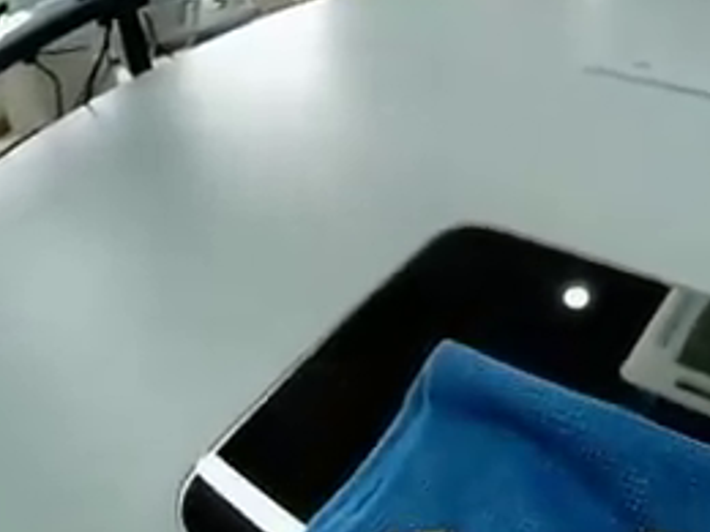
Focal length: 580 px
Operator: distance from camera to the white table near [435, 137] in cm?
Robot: Approximately 31.9 cm.
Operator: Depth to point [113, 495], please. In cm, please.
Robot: Approximately 17.2 cm.
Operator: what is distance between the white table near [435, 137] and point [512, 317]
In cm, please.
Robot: Approximately 15.9 cm.
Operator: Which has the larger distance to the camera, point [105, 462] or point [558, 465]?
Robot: Point [105, 462].
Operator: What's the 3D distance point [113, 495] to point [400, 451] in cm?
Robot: Approximately 10.6 cm.
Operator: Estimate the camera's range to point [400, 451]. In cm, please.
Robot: Approximately 13.7 cm.
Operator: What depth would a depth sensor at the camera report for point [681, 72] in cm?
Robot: Approximately 35.2 cm.
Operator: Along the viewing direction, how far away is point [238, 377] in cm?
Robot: Approximately 20.2 cm.
